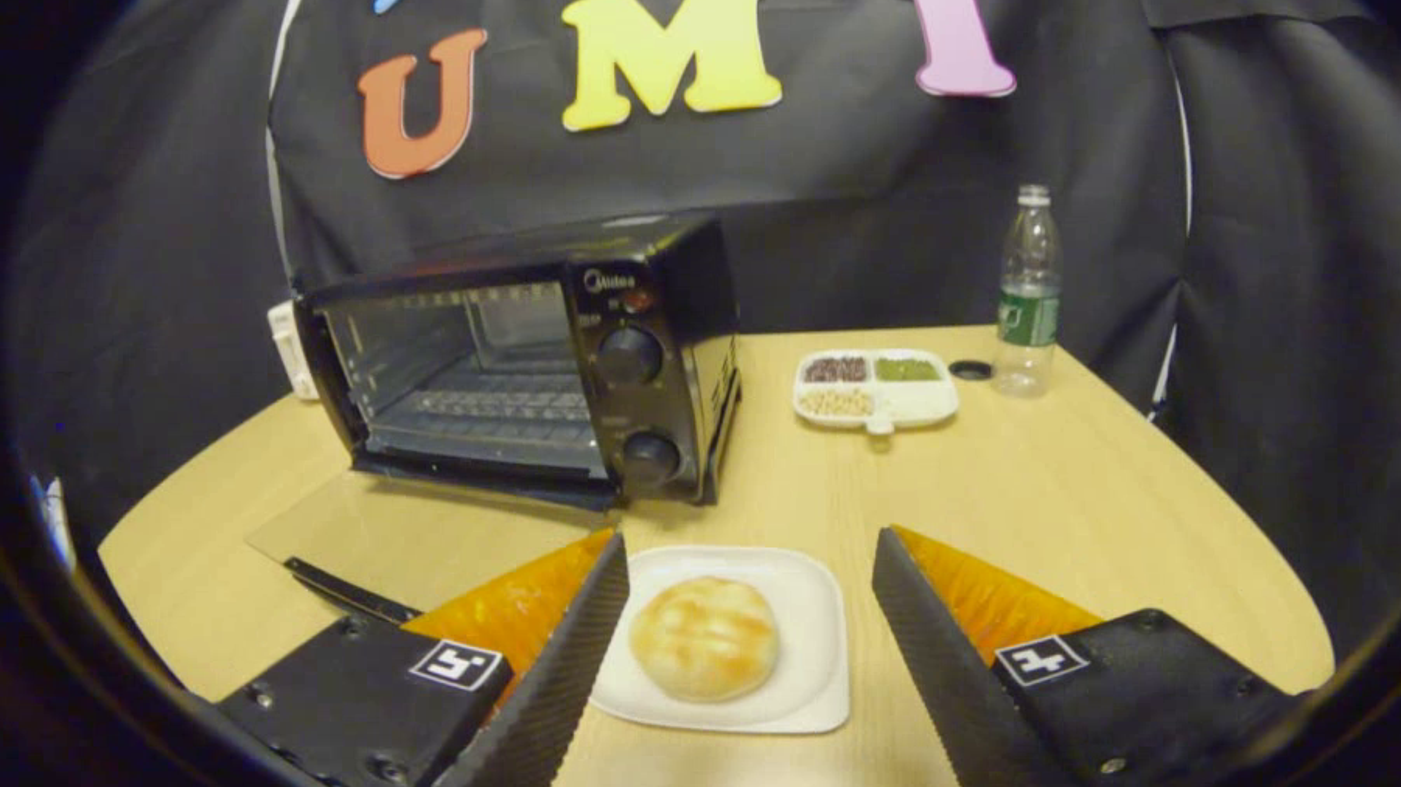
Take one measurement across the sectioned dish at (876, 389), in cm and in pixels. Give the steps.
Real size: about 16.4 cm
Opposite edges: (792, 392), (957, 392)
Size in the image = 957 - 792 = 165 px
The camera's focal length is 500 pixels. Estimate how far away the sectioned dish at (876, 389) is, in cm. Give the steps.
Distance = focal length * real size / size in the image = 500 * 16.4 / 165 = 49.7 cm
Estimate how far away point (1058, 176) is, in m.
0.653
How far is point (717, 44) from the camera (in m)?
0.645
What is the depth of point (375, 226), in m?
0.764
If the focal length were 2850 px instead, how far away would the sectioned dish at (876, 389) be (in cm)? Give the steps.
Distance = focal length * real size / size in the image = 2850 * 16.4 / 165 = 283.3 cm
